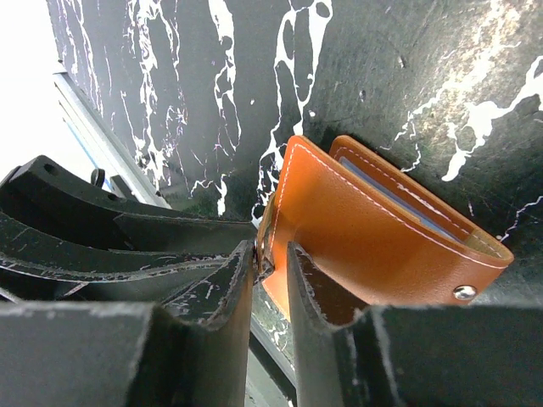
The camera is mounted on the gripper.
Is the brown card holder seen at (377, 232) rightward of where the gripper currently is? yes
